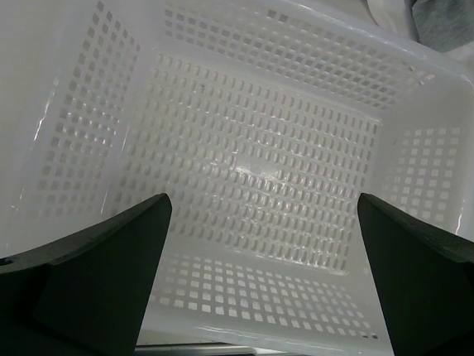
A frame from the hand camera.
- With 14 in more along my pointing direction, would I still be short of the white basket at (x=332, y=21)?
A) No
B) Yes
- A
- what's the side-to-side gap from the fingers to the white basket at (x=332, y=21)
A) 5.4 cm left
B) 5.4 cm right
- B
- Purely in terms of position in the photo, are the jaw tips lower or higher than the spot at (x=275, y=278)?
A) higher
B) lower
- A
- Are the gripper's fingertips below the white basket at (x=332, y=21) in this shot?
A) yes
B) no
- A
